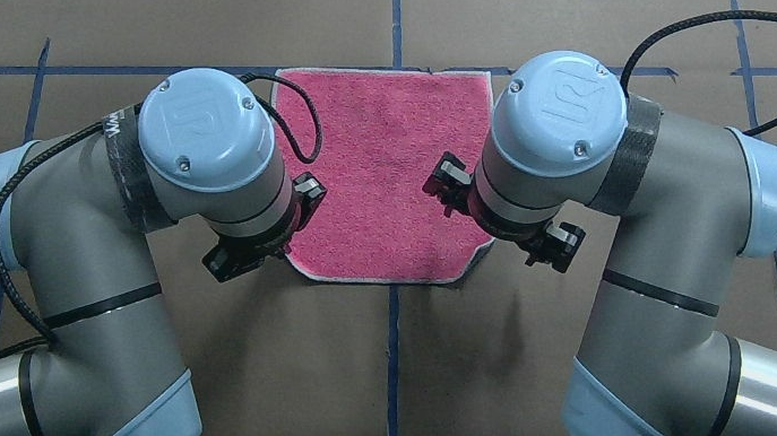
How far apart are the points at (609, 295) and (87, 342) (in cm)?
32.6
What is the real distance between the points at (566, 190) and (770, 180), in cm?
12.3
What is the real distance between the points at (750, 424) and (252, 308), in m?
0.490
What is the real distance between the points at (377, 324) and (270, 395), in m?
0.123
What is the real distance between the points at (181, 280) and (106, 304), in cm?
33.1
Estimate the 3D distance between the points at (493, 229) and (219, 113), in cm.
25.9
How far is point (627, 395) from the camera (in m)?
0.482
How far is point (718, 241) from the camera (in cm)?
48.6
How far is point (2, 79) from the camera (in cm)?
89.2
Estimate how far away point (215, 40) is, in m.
0.908
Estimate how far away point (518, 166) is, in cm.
50.5
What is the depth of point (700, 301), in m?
0.485
